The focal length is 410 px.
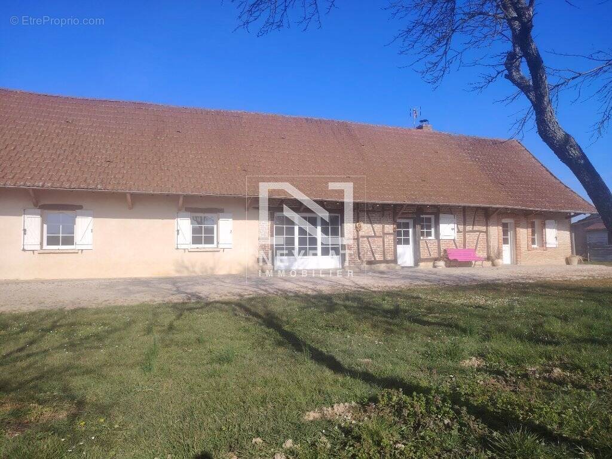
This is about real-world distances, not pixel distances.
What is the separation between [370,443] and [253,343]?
249 cm

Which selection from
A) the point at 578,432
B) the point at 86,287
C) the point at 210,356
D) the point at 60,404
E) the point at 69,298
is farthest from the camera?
the point at 86,287

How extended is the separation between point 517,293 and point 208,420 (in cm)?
725

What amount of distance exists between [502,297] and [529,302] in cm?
58

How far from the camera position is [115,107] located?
46.7 feet

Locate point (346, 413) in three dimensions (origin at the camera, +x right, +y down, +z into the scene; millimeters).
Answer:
(304, 1366, 3057)

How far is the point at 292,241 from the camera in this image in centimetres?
1319

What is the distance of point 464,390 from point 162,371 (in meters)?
2.70

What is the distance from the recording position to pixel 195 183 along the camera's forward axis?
11859 millimetres

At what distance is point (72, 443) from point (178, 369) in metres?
1.32

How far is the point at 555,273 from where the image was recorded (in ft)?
40.2

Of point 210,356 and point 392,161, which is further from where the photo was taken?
point 392,161

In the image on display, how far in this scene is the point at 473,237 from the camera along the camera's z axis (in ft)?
48.9

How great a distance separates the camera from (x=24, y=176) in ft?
34.2

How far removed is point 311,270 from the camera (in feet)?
43.4

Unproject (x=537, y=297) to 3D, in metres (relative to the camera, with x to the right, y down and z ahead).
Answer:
(4.33, 1.27, 7.68)

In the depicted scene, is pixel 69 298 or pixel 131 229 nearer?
pixel 69 298

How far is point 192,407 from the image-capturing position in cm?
316

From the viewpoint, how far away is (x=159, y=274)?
468 inches

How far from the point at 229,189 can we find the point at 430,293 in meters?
6.48

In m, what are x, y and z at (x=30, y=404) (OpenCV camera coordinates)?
(-2.17, 1.38, 3.23)

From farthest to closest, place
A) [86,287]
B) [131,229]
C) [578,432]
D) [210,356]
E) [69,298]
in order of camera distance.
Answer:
[131,229] > [86,287] > [69,298] > [210,356] > [578,432]

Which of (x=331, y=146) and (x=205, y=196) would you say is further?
(x=331, y=146)
